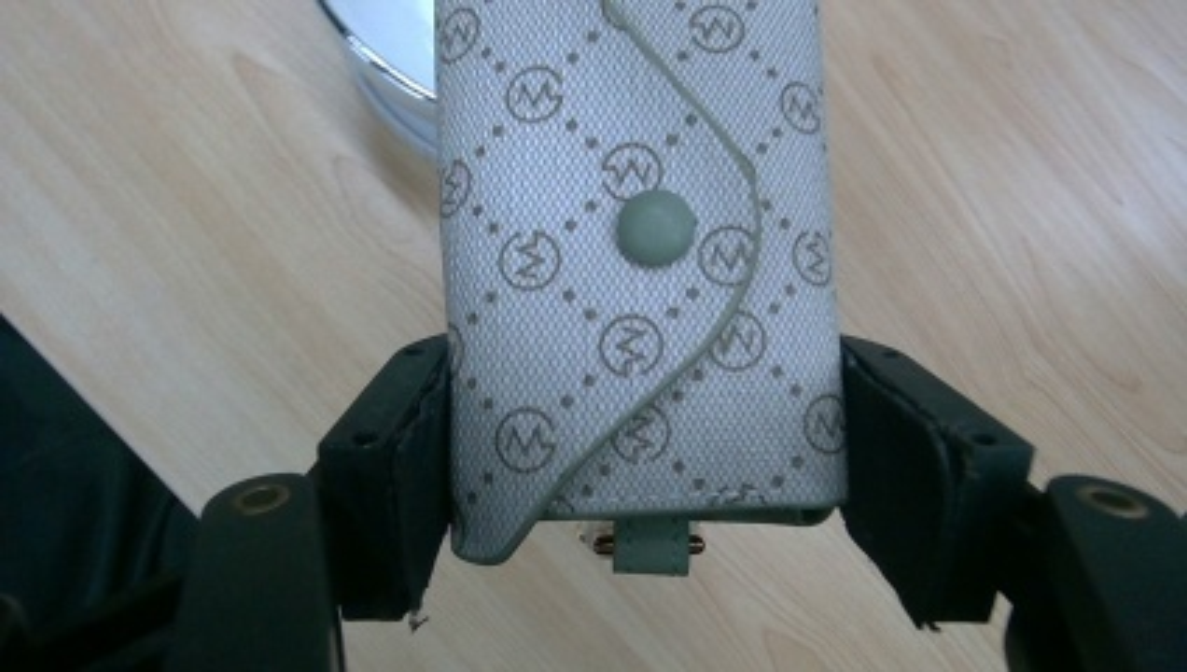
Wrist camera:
Question: What would you say the width of the snap button at [656, 228] is? I need it in inches. Digits only.
Answer: 0.4

